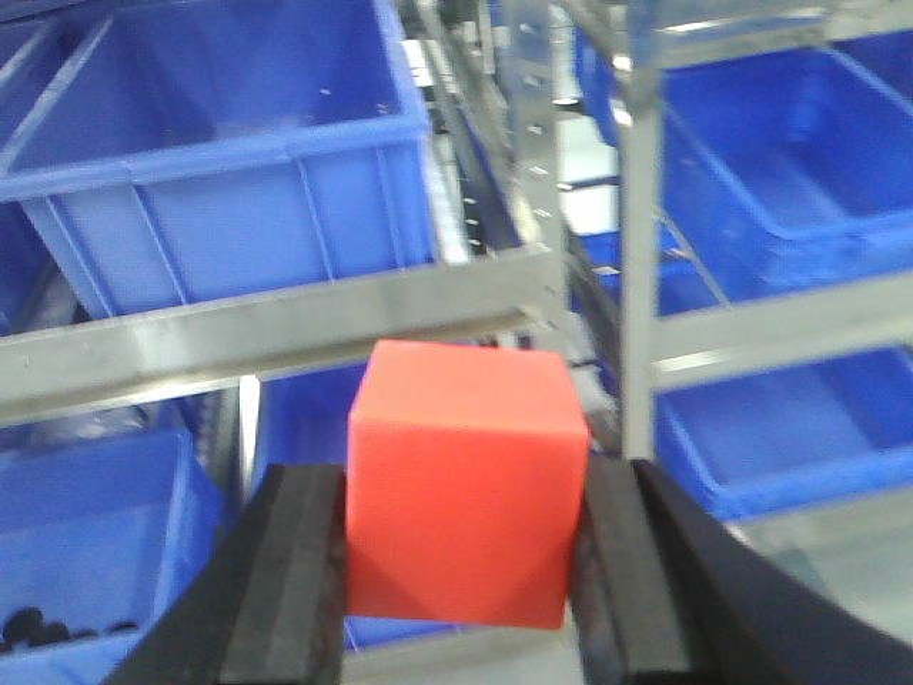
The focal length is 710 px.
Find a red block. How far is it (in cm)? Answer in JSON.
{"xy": [464, 487], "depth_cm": 10.1}
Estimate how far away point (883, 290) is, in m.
0.82
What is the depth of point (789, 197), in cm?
101.1
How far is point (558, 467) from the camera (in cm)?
10.0
